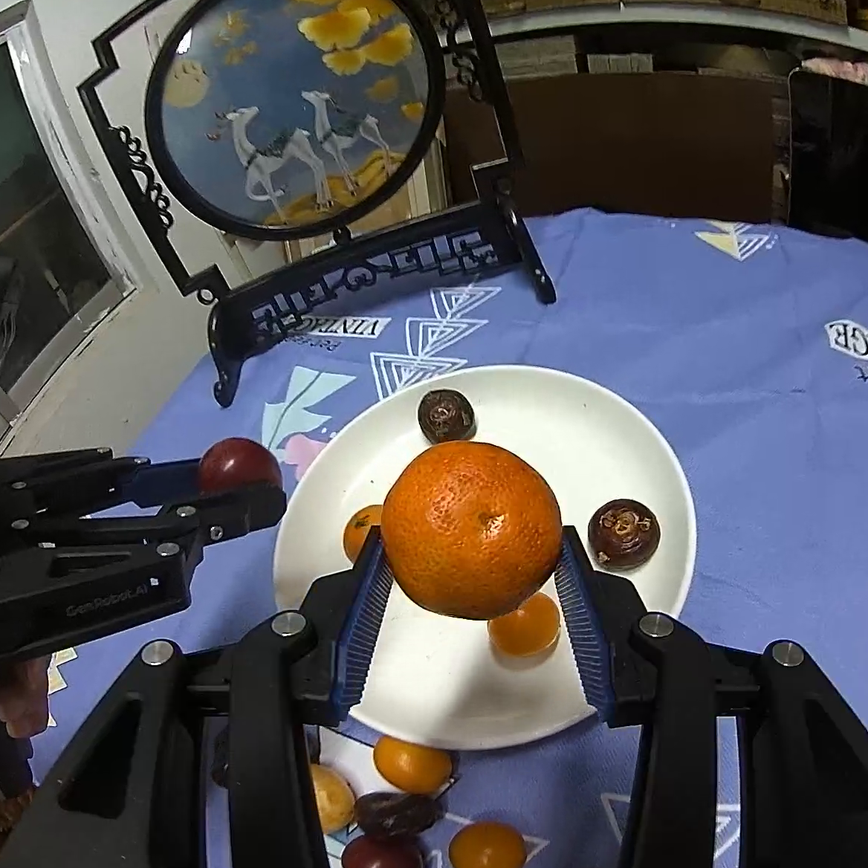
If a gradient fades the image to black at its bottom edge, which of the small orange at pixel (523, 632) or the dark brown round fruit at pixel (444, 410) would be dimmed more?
The small orange
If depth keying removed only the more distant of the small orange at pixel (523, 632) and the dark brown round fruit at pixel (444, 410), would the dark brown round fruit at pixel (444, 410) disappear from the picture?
Yes
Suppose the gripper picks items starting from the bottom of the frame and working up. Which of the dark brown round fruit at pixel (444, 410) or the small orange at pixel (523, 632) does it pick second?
The dark brown round fruit
